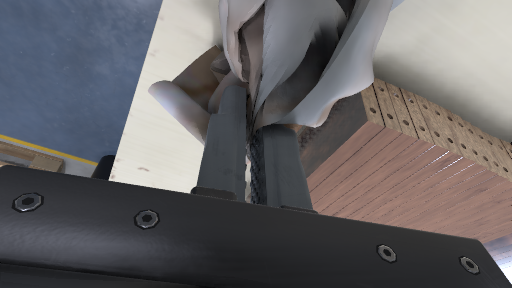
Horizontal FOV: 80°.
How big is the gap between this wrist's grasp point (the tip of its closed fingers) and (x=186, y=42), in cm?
12.5

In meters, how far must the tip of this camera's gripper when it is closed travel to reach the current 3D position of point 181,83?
0.059

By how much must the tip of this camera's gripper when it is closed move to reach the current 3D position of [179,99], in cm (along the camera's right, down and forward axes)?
(-3.4, -0.3, -0.2)

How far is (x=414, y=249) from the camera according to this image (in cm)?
6.9

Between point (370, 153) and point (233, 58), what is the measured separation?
168 mm

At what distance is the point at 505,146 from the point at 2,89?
1872 millimetres

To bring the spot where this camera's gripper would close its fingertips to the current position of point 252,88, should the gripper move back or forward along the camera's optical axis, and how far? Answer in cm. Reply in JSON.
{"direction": "back", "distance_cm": 3.1}

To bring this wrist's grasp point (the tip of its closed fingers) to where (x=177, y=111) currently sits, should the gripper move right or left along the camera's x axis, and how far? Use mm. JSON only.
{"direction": "left", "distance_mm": 35}

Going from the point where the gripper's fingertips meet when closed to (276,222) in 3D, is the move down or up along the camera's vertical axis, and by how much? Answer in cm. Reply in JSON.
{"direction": "down", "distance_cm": 3.5}

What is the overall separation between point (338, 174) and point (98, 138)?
172.4 centimetres

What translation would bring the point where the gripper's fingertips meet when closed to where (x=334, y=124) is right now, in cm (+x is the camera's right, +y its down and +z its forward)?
(7.1, 0.2, 11.1)

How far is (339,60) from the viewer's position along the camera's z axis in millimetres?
112

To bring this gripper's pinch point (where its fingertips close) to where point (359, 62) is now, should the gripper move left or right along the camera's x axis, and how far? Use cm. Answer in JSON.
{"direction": "right", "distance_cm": 4.5}

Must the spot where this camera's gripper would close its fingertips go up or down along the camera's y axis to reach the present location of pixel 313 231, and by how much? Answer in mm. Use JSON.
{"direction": "down", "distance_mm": 37}

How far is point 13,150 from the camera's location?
179.8 centimetres

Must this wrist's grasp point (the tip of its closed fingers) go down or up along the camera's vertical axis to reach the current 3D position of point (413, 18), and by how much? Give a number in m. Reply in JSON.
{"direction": "up", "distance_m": 0.073}

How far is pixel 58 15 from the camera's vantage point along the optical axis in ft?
3.765

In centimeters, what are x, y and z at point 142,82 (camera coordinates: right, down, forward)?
(-10.4, -5.6, 28.0)

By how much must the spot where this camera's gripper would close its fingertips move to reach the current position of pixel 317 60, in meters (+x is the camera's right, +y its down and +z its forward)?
(0.031, -0.018, -0.018)

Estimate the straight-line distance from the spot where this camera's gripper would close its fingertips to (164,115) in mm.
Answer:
184
